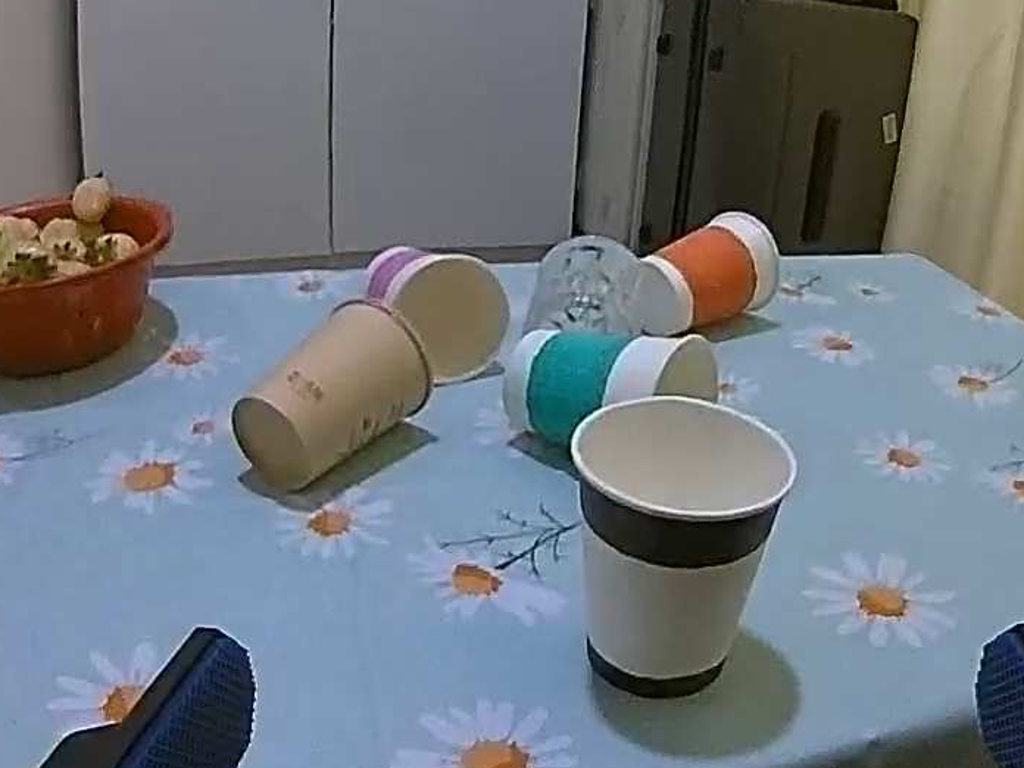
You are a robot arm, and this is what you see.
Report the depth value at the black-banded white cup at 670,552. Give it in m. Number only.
0.28

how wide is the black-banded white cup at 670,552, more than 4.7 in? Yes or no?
no

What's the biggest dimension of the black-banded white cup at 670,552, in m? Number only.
0.11

